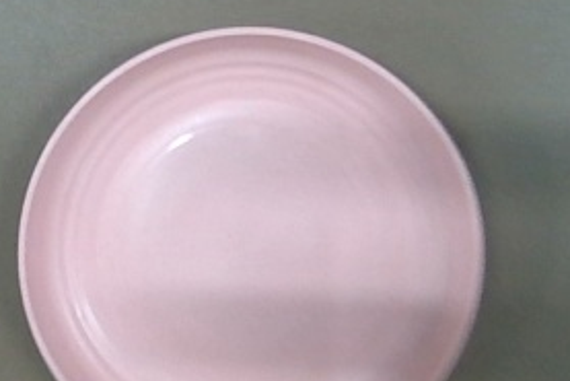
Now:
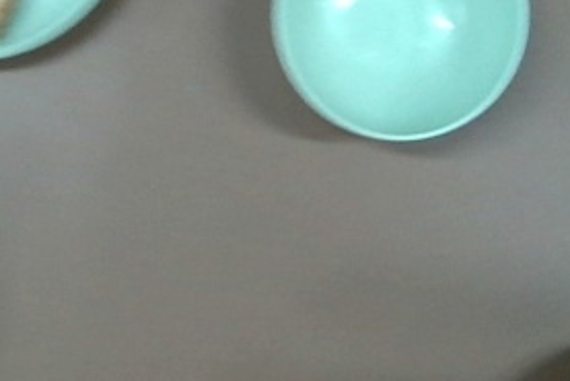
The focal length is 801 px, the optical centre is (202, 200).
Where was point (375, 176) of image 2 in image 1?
out of view
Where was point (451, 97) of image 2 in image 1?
out of view
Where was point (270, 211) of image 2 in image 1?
out of view
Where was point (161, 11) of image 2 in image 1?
out of view
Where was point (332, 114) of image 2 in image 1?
out of view
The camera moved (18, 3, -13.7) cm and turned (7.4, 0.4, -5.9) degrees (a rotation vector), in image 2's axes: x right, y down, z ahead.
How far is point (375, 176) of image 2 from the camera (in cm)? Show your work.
In image 1: out of view, so can't triangulate
Estimated depth ≈ 48.3 cm
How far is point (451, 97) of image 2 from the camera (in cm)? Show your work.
In image 1: out of view, so can't triangulate
Estimated depth ≈ 45.1 cm
